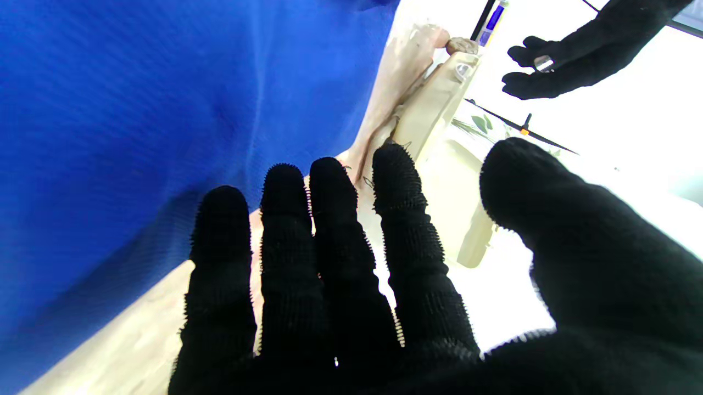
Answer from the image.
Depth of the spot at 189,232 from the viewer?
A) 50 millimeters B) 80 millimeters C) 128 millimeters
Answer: C
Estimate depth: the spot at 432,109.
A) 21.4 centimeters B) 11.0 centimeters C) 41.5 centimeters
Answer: C
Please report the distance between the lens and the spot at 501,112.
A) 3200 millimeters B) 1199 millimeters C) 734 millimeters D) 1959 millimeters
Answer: B
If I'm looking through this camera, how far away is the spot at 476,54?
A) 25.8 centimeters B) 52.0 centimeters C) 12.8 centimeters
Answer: B
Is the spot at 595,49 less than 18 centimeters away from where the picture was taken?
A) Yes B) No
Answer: B
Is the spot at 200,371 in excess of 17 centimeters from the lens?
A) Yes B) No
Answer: B
